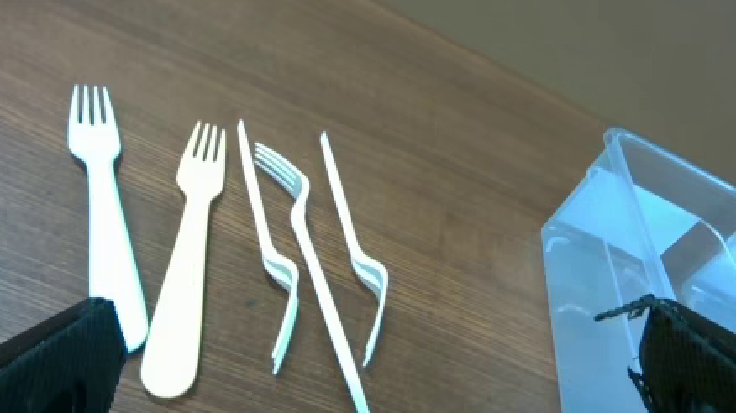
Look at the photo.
To point the jaws dead-on at the utensil at 172,351, how much should they move horizontally and vertically in the end effector's frame, in m?
Left: 0.091 m and down: 0.115 m.
For the next grasp on the white plastic fork at 93,140, shift left or shift right?
Left.
Approach-axis distance from fingertips to the white plastic fork at 93,140, please. Answer in m.
0.192 m.
How far away along the pointing direction is the utensil at 172,351 from the gripper fingertips, in m?
0.097 m.
